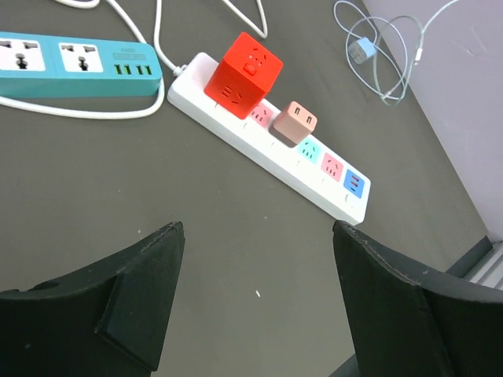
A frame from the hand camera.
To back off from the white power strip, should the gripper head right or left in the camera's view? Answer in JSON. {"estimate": "left"}
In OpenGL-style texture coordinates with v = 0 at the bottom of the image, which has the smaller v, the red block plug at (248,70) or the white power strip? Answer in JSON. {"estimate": "the white power strip"}
